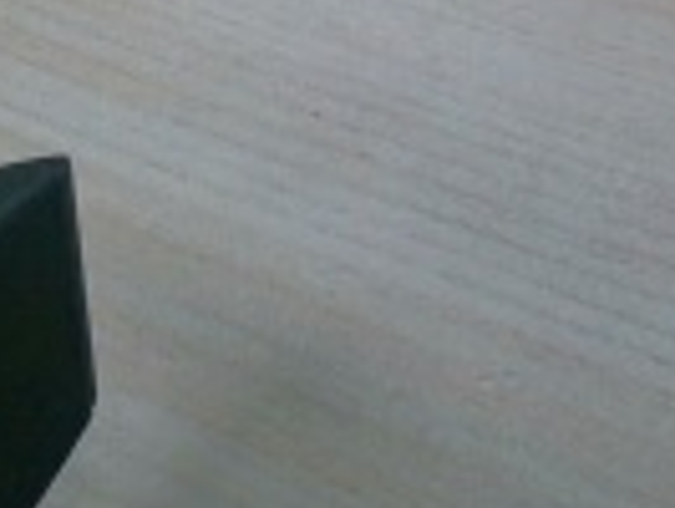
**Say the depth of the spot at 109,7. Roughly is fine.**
208 mm

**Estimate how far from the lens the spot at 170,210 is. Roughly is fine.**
187 mm

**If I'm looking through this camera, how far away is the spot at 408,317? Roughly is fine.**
171 mm

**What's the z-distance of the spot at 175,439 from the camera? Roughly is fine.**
170 mm

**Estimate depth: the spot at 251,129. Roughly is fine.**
192 mm

